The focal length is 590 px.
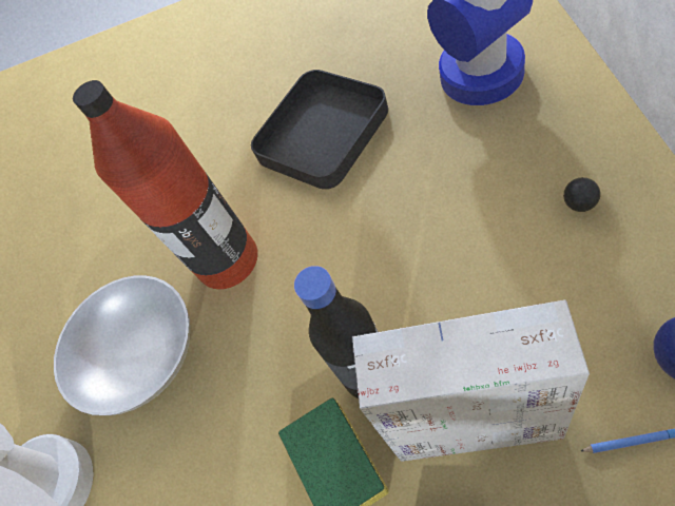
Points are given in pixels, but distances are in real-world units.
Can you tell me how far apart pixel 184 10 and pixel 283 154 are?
1.421 ft

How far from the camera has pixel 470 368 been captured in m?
0.429

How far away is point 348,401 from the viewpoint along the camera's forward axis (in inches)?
25.70

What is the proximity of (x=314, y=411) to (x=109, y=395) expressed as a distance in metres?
0.268

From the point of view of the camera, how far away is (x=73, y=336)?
2.432ft

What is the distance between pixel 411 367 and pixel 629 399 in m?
0.282

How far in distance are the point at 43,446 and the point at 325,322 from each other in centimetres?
40.5

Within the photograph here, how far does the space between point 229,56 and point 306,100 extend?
19.3 centimetres

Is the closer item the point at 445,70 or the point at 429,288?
the point at 429,288

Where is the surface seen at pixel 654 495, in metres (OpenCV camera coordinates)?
(0.289, 0.222, 0.541)

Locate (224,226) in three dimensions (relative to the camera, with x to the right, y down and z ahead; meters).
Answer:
(-0.131, -0.031, 0.685)

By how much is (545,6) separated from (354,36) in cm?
28.7

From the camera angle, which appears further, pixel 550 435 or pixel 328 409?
pixel 328 409

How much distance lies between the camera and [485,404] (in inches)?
17.80

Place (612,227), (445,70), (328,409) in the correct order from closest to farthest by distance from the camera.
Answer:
(328,409) → (612,227) → (445,70)

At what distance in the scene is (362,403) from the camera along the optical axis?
1.428 feet

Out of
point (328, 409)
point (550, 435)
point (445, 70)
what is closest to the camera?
point (550, 435)

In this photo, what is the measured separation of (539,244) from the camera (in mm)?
690

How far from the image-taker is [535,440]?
0.575 m

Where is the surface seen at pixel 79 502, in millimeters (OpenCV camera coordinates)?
(-285, 276, 655)

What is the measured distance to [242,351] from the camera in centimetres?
71.4

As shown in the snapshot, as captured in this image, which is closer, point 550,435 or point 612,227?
point 550,435

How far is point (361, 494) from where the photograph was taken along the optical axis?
571 millimetres
